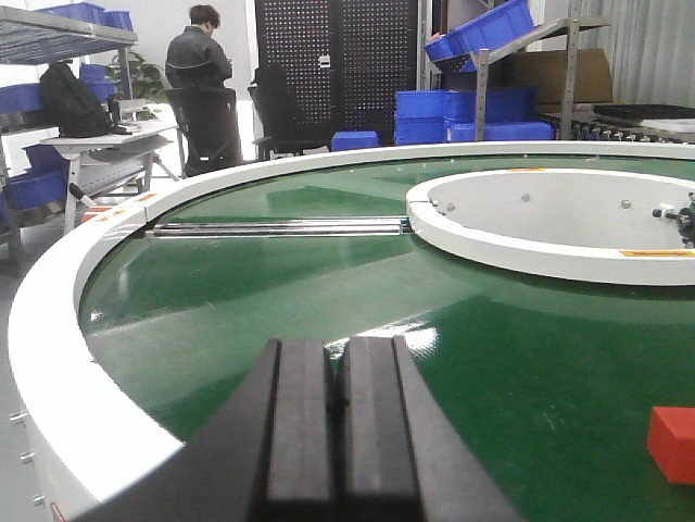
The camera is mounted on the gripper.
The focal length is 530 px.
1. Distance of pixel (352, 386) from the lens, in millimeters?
The camera is 98 mm from pixel (352, 386).
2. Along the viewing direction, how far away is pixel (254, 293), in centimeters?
Approximately 68.6 cm.
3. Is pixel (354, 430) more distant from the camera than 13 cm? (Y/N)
N.
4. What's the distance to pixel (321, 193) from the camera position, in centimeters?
Close to 124.7 cm.
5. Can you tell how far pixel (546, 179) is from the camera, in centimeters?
It's roughly 121.0 cm from the lens.
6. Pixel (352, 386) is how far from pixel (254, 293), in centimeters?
About 59.8 cm apart.
